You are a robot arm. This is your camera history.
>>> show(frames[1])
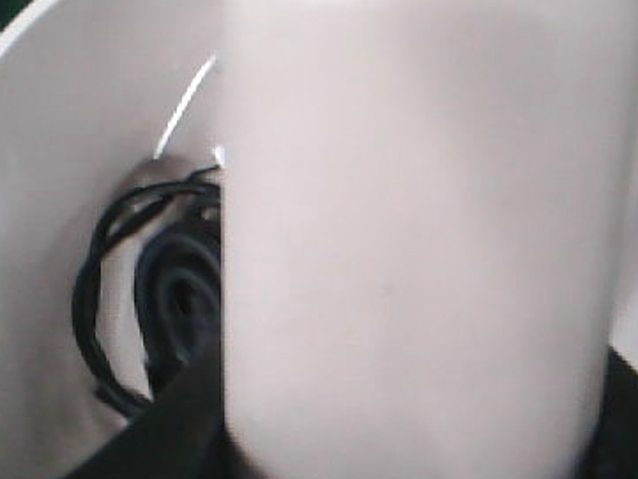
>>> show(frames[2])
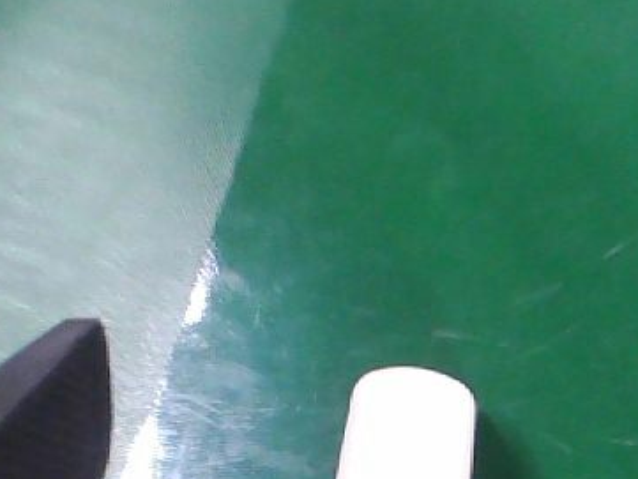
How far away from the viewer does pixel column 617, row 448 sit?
30.5 centimetres
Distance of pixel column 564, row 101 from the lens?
36.4 centimetres
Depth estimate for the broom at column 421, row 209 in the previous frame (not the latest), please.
8.1 centimetres
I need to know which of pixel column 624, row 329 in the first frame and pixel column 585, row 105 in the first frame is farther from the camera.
pixel column 624, row 329 in the first frame
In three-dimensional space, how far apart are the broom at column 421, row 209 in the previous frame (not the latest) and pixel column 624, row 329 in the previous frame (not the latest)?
15.4 centimetres
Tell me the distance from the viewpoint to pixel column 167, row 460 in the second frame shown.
32.9 centimetres
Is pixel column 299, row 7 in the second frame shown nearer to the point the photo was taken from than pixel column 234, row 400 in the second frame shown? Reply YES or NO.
NO
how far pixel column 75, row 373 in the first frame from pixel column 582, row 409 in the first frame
20.5 centimetres
